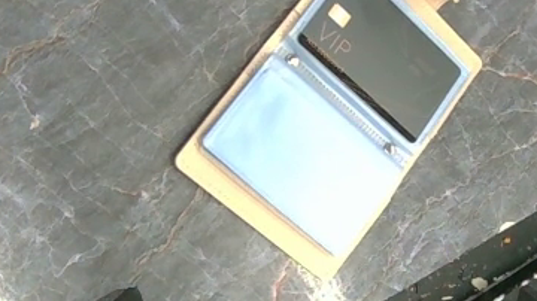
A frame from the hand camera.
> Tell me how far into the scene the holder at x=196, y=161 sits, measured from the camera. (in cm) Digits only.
31.8
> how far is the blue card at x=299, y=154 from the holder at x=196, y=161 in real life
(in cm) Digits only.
5.2
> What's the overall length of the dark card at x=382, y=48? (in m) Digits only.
0.083
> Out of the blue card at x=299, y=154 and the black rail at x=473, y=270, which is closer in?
blue card
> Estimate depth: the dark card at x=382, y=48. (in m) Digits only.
0.346
